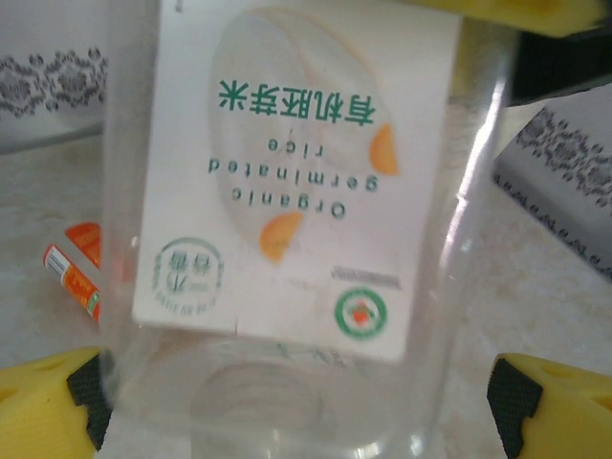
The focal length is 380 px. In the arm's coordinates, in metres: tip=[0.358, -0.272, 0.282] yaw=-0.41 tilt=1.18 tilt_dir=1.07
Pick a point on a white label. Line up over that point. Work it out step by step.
White label: pixel (298, 110)
Going straight down, the gripper lands at: (302, 369)
Offset right in the image ≈ -0.014 m
Offset up in the image ≈ 0.031 m
Image right, in the arm's axes = (cos(yaw), sin(yaw)) = (cos(-0.41), sin(-0.41)) = (0.917, -0.399)
Image up, in the arm's axes = (-sin(yaw), cos(yaw)) = (0.399, 0.917)
Move = offset right · image right + offset up · image up = -0.014 · (0.917, -0.399) + 0.031 · (0.399, 0.917) = (0.000, 0.034) m
New position = tip + move = (0.358, -0.272) + (0.000, 0.034) = (0.358, -0.238) m
Distance to move = √(0.000² + 0.034²) = 0.034 m
Lined up before the move (within 0.02 m)? 0.034 ≥ 0.02, so no
